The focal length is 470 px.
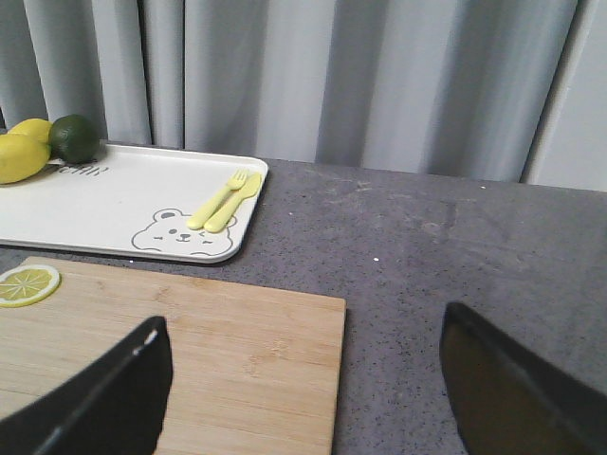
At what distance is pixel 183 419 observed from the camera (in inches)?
13.09

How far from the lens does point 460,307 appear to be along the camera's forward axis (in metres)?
0.11

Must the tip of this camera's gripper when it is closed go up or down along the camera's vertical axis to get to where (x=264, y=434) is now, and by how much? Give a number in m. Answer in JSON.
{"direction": "down", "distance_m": 0.119}

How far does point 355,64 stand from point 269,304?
1.371 feet

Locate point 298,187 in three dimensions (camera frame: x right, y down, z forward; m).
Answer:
(-0.003, -0.043, 0.682)

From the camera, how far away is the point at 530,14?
62.8cm

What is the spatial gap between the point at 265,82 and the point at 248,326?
450 mm

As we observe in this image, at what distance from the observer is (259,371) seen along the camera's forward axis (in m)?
0.37

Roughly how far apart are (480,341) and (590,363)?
1.338 feet

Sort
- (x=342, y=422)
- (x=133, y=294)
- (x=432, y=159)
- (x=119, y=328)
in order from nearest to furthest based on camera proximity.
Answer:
(x=342, y=422) < (x=119, y=328) < (x=133, y=294) < (x=432, y=159)

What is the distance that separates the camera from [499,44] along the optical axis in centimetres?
66.2

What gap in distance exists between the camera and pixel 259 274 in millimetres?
501

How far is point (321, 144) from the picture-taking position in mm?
761

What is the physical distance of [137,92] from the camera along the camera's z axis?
0.74 meters

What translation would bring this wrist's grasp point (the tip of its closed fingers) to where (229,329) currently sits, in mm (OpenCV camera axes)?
(-65, 66, 292)

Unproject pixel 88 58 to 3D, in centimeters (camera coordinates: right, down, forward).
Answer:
(-33.8, -25.3, 75.2)

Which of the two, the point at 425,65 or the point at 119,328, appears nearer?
the point at 119,328

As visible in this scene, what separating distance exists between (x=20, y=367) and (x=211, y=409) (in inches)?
6.13

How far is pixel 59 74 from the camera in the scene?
2.450 feet

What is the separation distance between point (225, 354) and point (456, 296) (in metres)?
0.25

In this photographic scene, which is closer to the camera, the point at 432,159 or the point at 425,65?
the point at 425,65

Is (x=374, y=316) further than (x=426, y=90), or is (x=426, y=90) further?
(x=426, y=90)

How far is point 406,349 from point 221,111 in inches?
19.79

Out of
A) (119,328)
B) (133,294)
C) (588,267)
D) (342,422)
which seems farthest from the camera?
(588,267)

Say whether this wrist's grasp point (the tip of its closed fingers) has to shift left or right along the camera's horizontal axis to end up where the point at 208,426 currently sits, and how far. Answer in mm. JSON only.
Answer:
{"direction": "left", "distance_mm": 68}

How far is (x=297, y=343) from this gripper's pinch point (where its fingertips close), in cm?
29.1

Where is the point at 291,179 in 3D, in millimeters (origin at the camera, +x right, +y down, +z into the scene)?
(-13, -56, 702)
